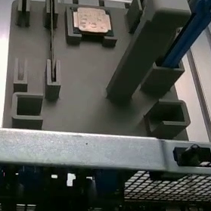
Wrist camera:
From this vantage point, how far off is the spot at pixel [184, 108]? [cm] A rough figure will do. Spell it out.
Thirty-four centimetres

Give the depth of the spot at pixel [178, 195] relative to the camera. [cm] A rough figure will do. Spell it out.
Twenty-four centimetres

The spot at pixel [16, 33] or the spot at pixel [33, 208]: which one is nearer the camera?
The spot at pixel [33, 208]

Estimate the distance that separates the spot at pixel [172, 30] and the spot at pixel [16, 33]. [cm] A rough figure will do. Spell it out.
Twenty-one centimetres

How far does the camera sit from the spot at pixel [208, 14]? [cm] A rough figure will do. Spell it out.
Thirty centimetres

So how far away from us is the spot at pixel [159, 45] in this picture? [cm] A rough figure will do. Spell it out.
Twenty-nine centimetres

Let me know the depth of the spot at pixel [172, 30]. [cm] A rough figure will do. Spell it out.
Twenty-eight centimetres

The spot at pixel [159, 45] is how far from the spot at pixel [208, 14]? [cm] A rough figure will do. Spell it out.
Six centimetres

